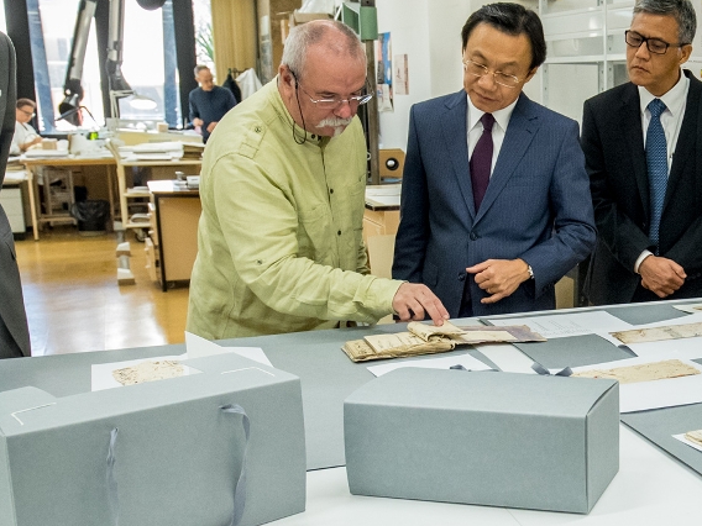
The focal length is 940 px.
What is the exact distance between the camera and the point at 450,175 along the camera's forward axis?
2.40 metres

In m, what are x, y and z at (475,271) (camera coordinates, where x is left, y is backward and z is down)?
(-0.28, -2.11, 0.02)

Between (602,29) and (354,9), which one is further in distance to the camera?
(354,9)

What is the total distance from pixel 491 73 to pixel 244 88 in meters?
8.37

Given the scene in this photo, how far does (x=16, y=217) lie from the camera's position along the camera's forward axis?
9.49 meters

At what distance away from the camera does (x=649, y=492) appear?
1198mm

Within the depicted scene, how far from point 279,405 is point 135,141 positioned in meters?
8.64

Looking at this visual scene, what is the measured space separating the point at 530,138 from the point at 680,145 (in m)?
0.69

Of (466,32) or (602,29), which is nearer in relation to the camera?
(466,32)

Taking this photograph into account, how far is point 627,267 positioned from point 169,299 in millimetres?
4227

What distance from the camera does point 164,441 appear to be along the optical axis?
110cm

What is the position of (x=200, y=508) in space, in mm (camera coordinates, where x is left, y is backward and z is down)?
(181, -1130, 298)

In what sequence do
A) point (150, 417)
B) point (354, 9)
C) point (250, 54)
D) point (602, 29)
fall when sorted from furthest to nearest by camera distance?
point (250, 54)
point (354, 9)
point (602, 29)
point (150, 417)

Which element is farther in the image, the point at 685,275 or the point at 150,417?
the point at 685,275

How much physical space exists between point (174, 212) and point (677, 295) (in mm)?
4603

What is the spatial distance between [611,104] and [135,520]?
7.44 feet

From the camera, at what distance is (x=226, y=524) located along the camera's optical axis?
115cm

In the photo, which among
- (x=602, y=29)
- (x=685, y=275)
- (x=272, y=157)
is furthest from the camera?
(x=602, y=29)

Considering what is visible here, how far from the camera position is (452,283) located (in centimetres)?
238

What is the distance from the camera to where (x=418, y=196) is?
8.11 feet

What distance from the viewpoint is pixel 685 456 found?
129 centimetres

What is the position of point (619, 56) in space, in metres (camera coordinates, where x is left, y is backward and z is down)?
(-1.35, -4.75, -1.03)

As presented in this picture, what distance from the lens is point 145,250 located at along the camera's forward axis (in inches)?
329
